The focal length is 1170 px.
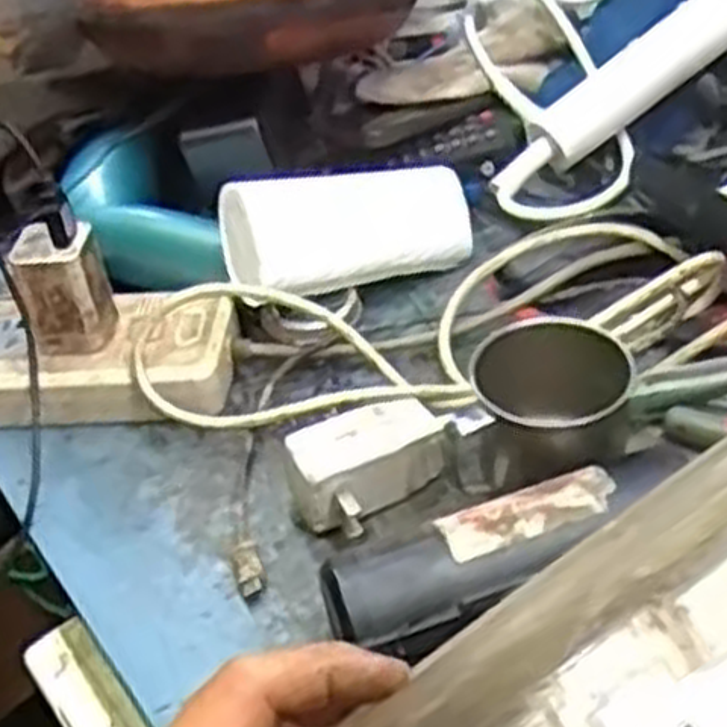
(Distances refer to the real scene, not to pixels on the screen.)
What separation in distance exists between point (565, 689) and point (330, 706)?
128 mm

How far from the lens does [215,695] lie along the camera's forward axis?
13.23 inches

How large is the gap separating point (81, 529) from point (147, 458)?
0.156 feet

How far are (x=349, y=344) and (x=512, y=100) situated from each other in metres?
0.206

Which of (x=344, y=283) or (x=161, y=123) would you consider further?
(x=161, y=123)

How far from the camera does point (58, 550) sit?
0.540 meters

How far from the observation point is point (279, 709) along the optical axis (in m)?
0.338

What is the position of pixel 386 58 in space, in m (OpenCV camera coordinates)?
(0.016, -0.209, 0.787)

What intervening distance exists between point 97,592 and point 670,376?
0.277 meters

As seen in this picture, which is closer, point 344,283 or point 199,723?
point 199,723

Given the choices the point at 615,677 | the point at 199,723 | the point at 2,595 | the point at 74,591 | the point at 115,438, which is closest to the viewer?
the point at 615,677

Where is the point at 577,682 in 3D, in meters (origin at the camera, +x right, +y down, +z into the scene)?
(0.042, 0.062, 0.232)

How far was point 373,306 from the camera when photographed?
0.652 metres

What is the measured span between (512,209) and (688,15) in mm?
160

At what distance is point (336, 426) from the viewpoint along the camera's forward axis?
51.9 centimetres

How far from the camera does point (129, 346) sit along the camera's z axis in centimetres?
59.1

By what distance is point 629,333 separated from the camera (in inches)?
23.04

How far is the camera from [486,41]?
2.403 ft

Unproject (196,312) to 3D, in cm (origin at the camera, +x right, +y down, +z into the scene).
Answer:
(-8.5, -2.6, 59.8)

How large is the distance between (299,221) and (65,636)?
0.760ft

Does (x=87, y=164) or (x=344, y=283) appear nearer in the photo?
(x=344, y=283)

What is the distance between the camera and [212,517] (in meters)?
0.539

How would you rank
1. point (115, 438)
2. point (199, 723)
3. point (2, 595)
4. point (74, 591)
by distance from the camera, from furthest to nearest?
point (2, 595) → point (115, 438) → point (74, 591) → point (199, 723)
